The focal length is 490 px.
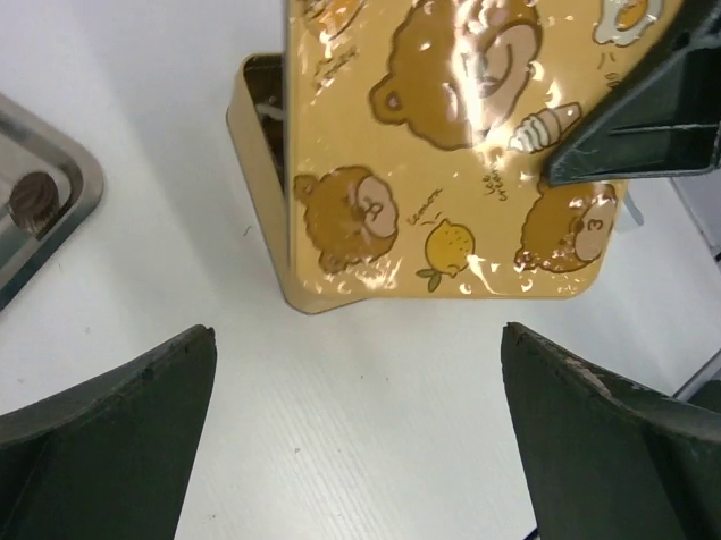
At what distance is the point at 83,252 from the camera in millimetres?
314

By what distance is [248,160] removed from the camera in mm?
357

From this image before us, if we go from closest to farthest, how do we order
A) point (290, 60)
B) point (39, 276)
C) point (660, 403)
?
point (660, 403) < point (290, 60) < point (39, 276)

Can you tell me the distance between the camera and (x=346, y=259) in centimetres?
25.7

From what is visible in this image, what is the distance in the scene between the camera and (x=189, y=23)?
1.287ft

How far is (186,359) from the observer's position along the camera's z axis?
123mm

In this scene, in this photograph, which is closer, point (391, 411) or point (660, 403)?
point (660, 403)

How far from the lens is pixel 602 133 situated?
9.26 inches

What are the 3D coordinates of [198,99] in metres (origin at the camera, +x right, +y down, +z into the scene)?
(-0.125, -0.131, 0.376)

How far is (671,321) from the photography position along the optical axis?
517mm

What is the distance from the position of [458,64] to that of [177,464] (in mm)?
197

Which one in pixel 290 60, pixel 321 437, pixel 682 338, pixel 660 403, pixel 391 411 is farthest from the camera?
pixel 682 338

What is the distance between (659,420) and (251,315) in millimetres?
296

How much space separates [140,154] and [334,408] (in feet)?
0.744

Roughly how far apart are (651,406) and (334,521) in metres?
0.291

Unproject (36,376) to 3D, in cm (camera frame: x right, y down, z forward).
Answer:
(-18.9, 6.2, 28.4)

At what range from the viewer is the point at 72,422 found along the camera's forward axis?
7.8 cm

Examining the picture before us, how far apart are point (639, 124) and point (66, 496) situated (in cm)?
26.4

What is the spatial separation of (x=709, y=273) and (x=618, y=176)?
1.416 feet

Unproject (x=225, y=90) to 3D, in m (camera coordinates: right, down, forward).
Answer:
(-0.107, -0.142, 0.387)

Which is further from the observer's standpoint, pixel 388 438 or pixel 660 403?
pixel 388 438

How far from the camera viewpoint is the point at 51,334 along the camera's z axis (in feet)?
0.964

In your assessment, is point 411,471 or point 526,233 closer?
point 526,233
